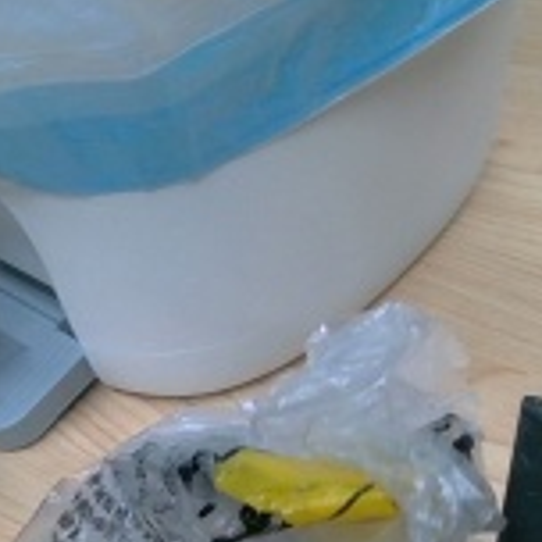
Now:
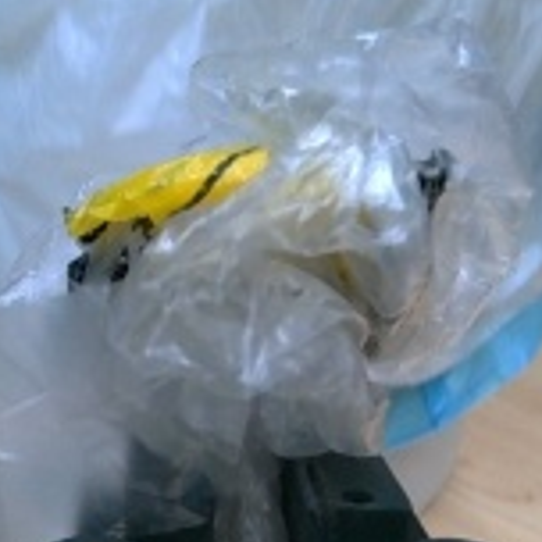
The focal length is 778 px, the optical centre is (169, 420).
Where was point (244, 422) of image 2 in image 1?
moved
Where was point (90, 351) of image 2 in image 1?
moved
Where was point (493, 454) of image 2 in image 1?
[537, 128]
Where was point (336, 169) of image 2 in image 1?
moved
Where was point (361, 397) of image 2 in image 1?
moved
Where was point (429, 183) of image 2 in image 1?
moved
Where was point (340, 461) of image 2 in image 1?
on the gripper
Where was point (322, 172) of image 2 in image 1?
moved
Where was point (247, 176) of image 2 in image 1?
moved
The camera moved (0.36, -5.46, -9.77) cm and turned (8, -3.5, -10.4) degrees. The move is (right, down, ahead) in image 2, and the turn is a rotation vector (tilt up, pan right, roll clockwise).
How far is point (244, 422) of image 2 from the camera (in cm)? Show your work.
In image 1: it moved, so can't triangulate
Estimated depth: about 8.8 cm
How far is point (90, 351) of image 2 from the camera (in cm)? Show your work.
In image 1: it moved, so can't triangulate
Estimated depth: about 9.0 cm
